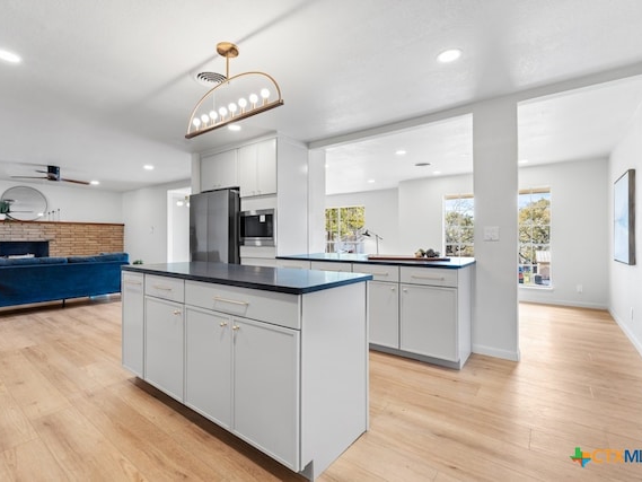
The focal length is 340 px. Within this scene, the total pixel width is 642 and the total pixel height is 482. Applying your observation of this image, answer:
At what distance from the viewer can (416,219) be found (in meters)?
7.28

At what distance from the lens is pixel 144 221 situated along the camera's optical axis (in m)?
8.25

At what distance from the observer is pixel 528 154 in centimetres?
508

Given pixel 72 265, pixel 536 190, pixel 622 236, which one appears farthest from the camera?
pixel 536 190

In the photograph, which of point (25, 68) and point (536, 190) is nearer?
point (25, 68)

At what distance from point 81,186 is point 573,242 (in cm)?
1031

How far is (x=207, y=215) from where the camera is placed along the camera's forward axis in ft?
15.0

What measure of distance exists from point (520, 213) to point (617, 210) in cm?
178

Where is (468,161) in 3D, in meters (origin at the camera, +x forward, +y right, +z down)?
(5.68, 2.45, -1.32)

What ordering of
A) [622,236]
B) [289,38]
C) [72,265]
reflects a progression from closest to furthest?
[289,38] → [622,236] → [72,265]

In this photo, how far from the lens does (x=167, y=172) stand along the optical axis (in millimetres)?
6364

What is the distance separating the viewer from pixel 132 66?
2405 mm

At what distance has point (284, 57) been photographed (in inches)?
91.6

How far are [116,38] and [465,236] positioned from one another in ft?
21.2

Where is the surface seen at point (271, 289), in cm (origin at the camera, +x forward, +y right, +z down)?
(148, -22, 21)

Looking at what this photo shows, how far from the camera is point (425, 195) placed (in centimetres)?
719

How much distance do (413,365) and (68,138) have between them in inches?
188

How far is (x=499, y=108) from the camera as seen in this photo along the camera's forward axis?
3.03 metres

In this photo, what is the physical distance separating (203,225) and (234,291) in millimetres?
3204

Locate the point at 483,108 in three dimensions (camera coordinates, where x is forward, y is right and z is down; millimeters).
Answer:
(3106, 1473, -1201)

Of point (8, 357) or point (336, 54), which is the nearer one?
point (336, 54)

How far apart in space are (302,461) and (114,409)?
4.60 feet
